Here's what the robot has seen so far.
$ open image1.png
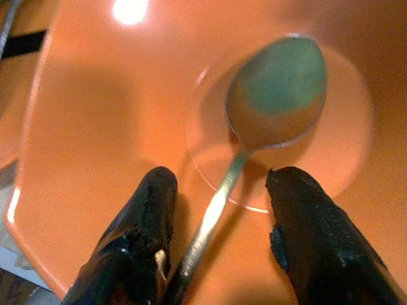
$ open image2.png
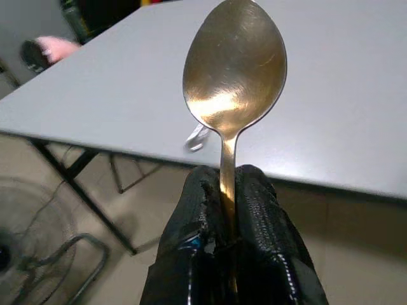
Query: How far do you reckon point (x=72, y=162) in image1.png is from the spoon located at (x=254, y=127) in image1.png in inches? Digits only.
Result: 3.3
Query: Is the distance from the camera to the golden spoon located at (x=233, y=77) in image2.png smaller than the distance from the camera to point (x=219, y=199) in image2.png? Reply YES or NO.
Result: NO
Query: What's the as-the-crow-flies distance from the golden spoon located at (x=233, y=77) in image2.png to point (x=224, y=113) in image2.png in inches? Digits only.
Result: 0.7
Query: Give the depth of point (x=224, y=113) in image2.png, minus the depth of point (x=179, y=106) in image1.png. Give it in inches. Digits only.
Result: -1.1
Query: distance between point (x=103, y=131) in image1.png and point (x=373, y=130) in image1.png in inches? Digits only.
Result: 4.9
